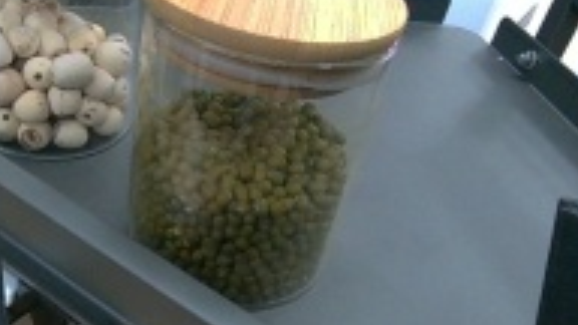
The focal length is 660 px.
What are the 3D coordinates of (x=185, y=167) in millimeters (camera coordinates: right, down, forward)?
(-27, 1, 164)

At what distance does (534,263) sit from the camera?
23.5cm

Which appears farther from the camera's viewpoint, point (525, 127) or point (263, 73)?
point (525, 127)

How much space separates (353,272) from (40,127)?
0.381ft

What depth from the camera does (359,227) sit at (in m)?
0.23

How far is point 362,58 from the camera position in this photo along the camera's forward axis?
0.487ft

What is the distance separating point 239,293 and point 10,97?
0.10m

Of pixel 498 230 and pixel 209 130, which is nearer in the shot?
pixel 209 130

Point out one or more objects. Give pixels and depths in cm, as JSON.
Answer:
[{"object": "green-bean jar", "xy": [260, 115], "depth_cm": 15.1}, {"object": "rack", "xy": [480, 269], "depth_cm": 22.6}]

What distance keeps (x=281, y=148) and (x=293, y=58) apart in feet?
0.08

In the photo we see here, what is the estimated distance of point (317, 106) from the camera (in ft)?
0.50

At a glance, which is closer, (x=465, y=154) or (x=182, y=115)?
(x=182, y=115)

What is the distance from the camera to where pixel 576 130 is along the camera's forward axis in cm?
32.0

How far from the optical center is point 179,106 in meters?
0.16

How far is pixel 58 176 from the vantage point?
218 mm

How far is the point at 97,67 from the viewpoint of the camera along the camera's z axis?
218mm

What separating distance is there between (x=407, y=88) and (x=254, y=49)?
192mm

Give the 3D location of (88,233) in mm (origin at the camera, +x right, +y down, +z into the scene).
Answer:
(-54, 19, 172)
